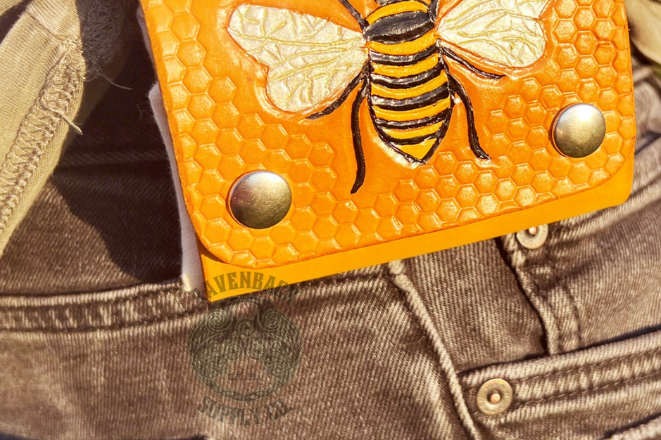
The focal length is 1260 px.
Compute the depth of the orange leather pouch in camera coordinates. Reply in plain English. The depth is 30.0 cm.
